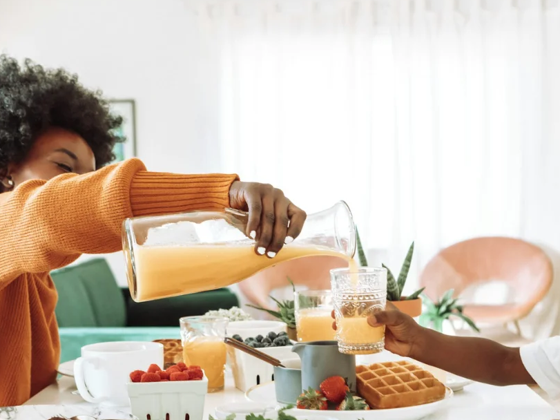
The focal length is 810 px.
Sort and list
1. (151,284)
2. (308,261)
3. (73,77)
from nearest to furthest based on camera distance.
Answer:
(151,284) → (73,77) → (308,261)

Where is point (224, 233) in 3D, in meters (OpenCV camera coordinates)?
(-0.08, 0.03, 1.11)

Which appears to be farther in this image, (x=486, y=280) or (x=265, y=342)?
(x=486, y=280)

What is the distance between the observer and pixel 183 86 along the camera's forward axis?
5727 mm

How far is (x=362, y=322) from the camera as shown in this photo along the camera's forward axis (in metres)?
1.29

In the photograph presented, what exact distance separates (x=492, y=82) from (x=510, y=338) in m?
1.75

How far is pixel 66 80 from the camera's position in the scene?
7.12 feet

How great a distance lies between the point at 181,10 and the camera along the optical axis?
5704 millimetres

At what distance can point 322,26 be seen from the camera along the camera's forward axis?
18.8ft

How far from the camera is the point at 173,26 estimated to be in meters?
5.71

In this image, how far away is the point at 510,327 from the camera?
5.77 m

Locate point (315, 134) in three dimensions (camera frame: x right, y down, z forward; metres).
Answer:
(0.24, -0.53, 5.70)

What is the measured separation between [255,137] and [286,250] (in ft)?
15.0

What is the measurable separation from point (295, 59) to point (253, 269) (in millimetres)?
4701

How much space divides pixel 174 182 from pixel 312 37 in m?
4.74

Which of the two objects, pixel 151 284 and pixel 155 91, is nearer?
pixel 151 284

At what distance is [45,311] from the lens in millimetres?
1733

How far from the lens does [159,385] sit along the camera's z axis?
111 cm

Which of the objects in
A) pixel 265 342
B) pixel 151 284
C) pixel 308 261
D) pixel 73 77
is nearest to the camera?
pixel 151 284

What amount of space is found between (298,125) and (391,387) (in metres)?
4.50

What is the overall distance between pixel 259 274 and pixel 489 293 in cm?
158

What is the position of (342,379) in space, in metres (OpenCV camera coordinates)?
(0.10, 0.26, 1.28)

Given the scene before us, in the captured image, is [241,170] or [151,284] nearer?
[151,284]
